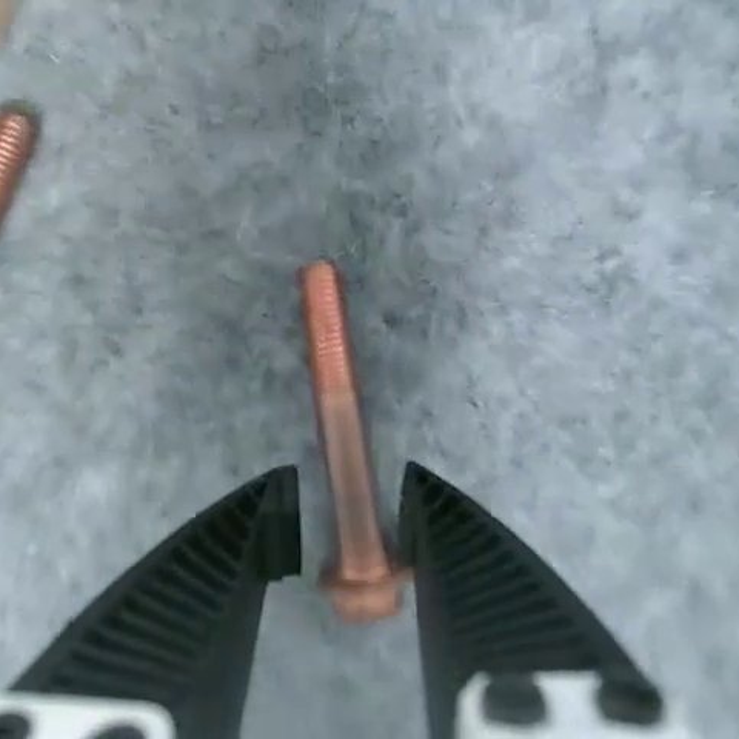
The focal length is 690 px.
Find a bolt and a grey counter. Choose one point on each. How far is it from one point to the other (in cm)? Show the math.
Bolt: at (334, 410), depth ~ 14.6 cm
Grey counter: at (591, 231), depth ~ 15.0 cm
Offset in the image plane ~ 6.7 cm
Depth offset = 15.0 - 14.6 = 0.4 cm
Distance = sqrt(offset in the image plane**2 + depth offset**2) = sqrt(6.7**2 + 0.4**2) = 6.7 cm
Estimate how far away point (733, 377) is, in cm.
15.2
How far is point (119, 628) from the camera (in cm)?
9.1
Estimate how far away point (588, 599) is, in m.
0.158
